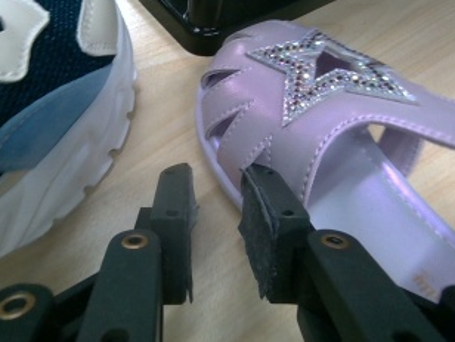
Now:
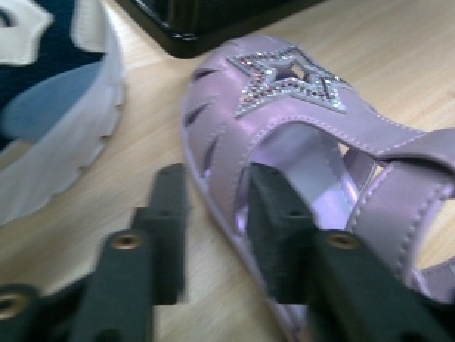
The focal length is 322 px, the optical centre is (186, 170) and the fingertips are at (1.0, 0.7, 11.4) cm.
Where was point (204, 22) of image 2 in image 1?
[228, 14]
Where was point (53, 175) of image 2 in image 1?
[55, 199]
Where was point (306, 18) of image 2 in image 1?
[343, 7]
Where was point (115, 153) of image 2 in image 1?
[128, 167]
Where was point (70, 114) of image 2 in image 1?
[73, 131]
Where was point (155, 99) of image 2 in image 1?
[172, 104]
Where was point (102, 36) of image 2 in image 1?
[111, 35]
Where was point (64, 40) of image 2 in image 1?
[67, 44]
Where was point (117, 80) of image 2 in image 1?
[128, 84]
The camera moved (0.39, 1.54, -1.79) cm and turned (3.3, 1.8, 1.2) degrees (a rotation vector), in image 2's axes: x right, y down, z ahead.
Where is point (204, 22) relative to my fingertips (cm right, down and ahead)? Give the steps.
Match in image 1: (228, 14)
Lens distortion: small
With the camera's turn undone = (228, 14) rotated by (-3.3, -1.8, -1.2) degrees = (214, 36)
Parallax in y = 36 - 22 = 14 px
Pixels from centre = 36 - 170 = -134 px
Depth = (focal length · move down - pixels from centre · move ahead) / parallax = (322 · 1.54 - (-134) · (-1.79)) / 14 = (495.88 - 239.86) / 14 = 256.02 / 14 = 18.3 cm
Right of the camera = (x - centre x) · depth / focal length = (204 - 186) · 18.3 / 322 = 1.0 cm
Down from the camera = (y - centre y) · depth / focal length = (22 - 170) · 18.3 / 322 = -8.4 cm
Offset = (right, down, depth) - fingertips = (1.0, -8.4, 18.3) - (1.0, 0.7, 11.4) = (0.0, -9.1, 6.9) cm
Is that point where the fingertips would close? no
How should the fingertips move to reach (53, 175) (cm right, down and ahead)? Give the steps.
Match in image 1: (55, 199)
Lens distortion: small
With the camera's turn undone = (55, 199) rotated by (-3.3, -1.8, -1.2) degrees = (43, 221)
Parallax in y = 221 - 175 = 46 px
Pixels from centre = 221 - 170 = 51 px
Depth = (focal length · move down - pixels from centre · move ahead) / parallax = (322 · 1.54 - 51 · (-1.79)) / 46 = (495.88 - (-91.29)) / 46 = 587.17 / 46 = 12.8 cm
Right of the camera = (x - centre x) · depth / focal length = (53 - 186) · 12.8 / 322 = -5.3 cm
Down from the camera = (y - centre y) · depth / focal length = (175 - 170) · 12.8 / 322 = 0.2 cm
Offset = (right, down, depth) - fingertips = (-5.3, 0.2, 12.8) - (1.0, 0.7, 11.4) = (-6.3, -0.5, 1.4) cm
Is that point where the fingertips would close? no
